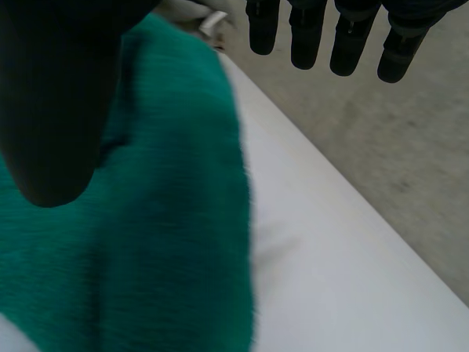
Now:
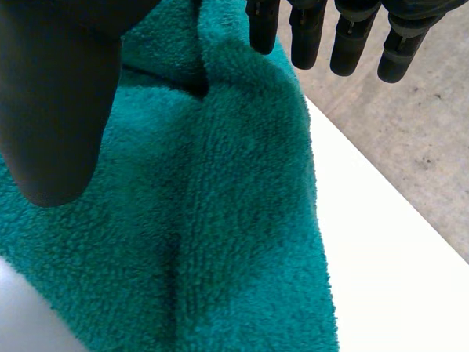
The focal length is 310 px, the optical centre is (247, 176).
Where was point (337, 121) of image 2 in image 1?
[320, 145]
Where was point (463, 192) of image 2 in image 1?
[438, 214]
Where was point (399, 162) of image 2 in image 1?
[378, 185]
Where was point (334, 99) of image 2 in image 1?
[317, 125]
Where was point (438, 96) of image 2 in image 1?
[412, 123]
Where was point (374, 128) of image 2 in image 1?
[354, 152]
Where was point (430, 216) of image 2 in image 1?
[408, 236]
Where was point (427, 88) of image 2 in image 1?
[401, 116]
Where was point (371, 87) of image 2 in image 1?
[351, 114]
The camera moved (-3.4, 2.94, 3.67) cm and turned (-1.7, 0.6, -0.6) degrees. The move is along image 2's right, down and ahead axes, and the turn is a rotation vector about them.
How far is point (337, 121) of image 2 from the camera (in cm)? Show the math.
In image 1: (320, 145)
Lens distortion: small
Corrected for the turn = (320, 145) rotated by (1.7, -0.6, 0.6) degrees = (317, 137)
Parallax in x = 317 - 337 = -20 px
Pixels from centre = 317 - 247 = 70 px
Depth = (focal length * move right - pixels from centre * move ahead) / parallax = (310 * (-3.4) - 70 * 3.67) / (-20) = (-1054 - 256.9) / (-20) = -1310.9 / (-20) = 65.5 cm
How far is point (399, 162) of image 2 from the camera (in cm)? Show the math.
In image 1: (378, 185)
Lens distortion: small
Corrected for the turn = (378, 185) rotated by (1.7, -0.6, 0.6) degrees = (374, 177)
Parallax in x = 374 - 399 = -25 px
Pixels from centre = 374 - 247 = 127 px
Depth = (focal length * move right - pixels from centre * move ahead) / parallax = (310 * (-3.4) - 127 * 3.67) / (-25) = (-1054 - 466.09) / (-25) = -1520.09 / (-25) = 60.8 cm
